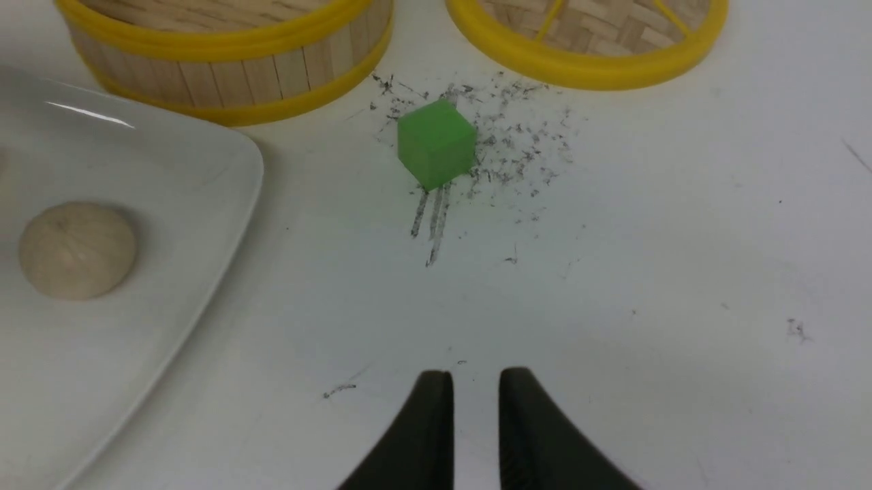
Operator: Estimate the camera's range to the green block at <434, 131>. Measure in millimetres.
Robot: 356 millimetres
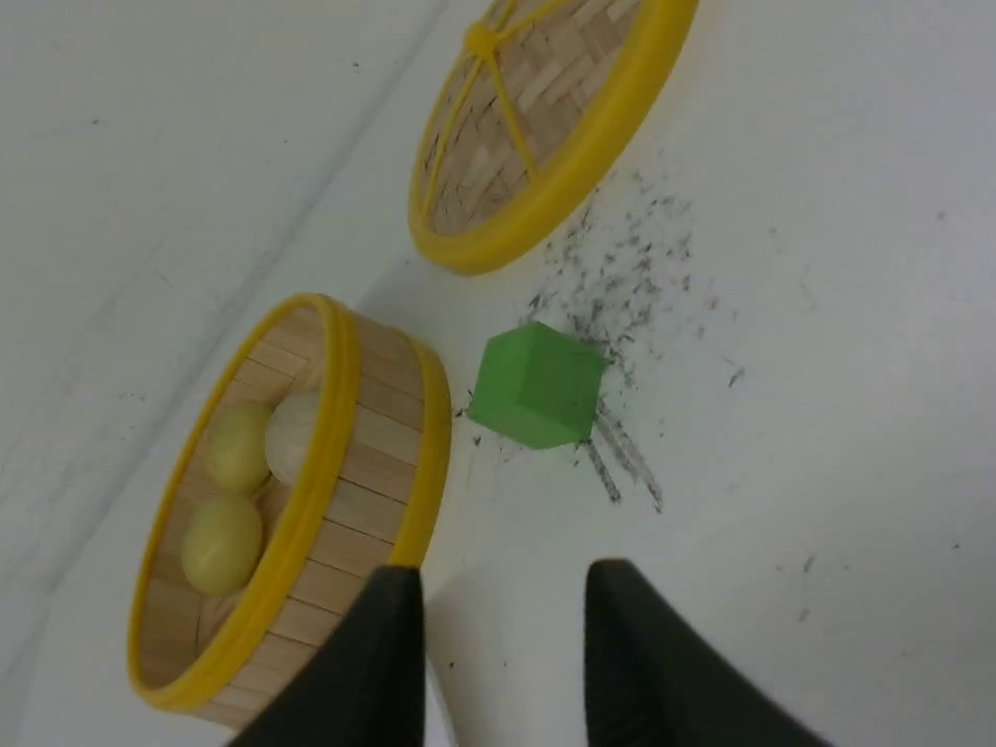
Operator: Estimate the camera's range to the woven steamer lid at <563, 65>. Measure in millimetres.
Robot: 429 millimetres
